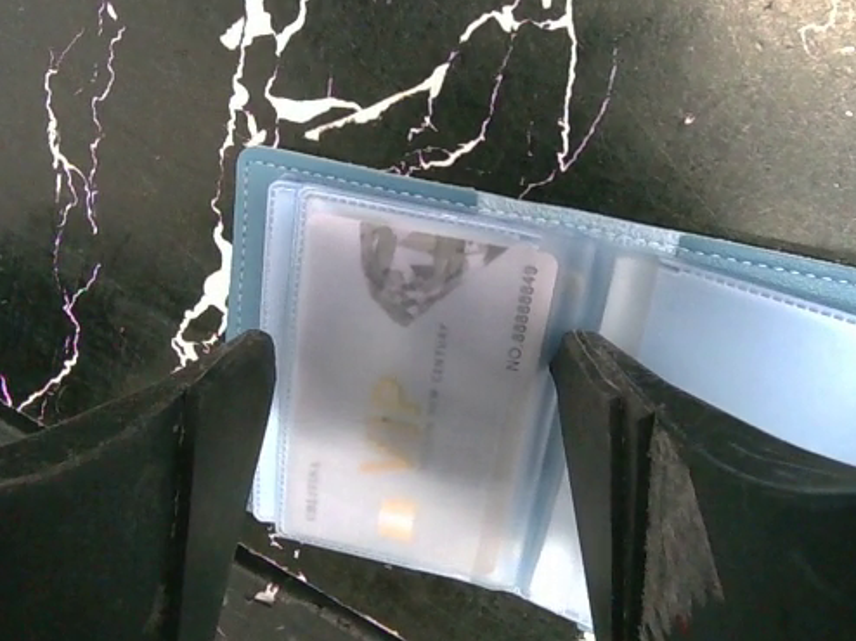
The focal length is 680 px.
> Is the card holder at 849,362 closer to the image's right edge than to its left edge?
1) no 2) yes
2) yes
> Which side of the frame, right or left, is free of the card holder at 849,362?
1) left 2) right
1) left
